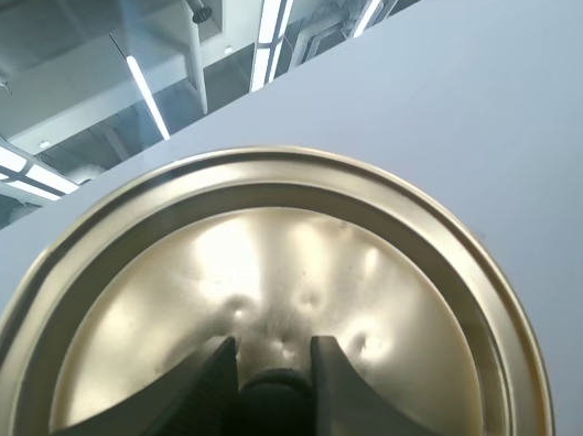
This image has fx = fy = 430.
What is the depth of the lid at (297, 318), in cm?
13.6
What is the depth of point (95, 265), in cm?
13.8
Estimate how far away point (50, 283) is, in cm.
13.4
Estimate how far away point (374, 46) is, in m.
0.231
